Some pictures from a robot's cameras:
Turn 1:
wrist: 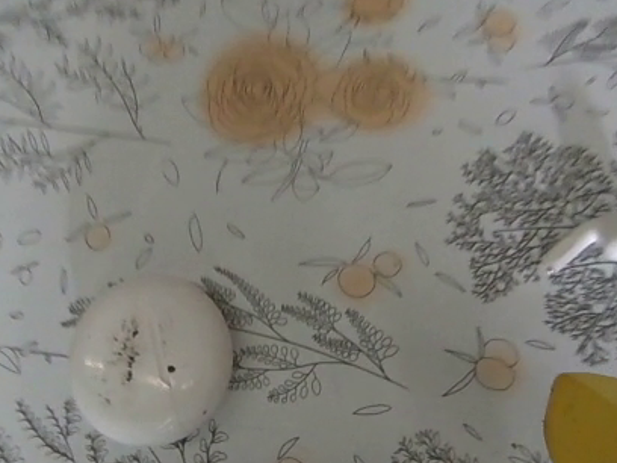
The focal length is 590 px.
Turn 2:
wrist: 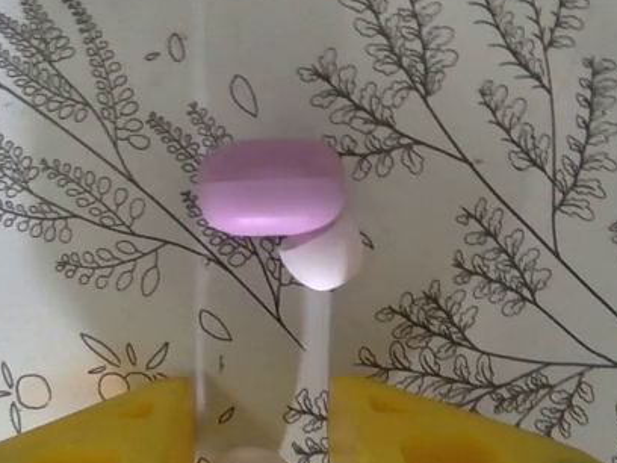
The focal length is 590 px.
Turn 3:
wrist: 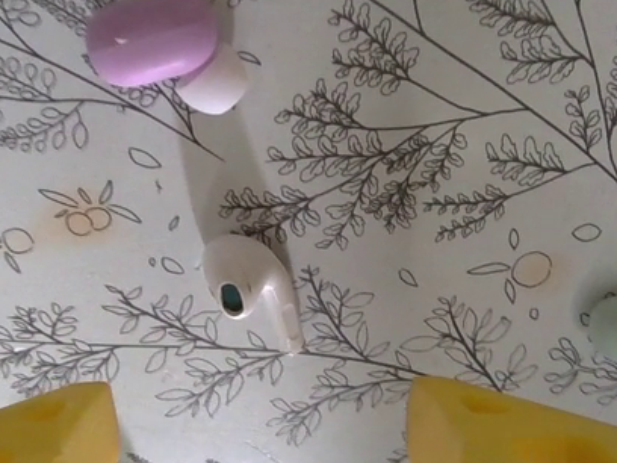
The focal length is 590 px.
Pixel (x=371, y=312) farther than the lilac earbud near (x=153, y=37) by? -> Around 0.046 m deeper.
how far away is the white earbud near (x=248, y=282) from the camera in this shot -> Its depth is about 0.121 m.
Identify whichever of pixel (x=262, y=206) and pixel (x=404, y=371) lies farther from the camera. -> The farther one is pixel (x=404, y=371).
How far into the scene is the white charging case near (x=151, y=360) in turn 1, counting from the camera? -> Close to 0.167 m.
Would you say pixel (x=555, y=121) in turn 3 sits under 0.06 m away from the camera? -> No.
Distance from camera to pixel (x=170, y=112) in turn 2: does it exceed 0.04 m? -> Yes.
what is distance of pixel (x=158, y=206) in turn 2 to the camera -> Depth: 0.092 m.
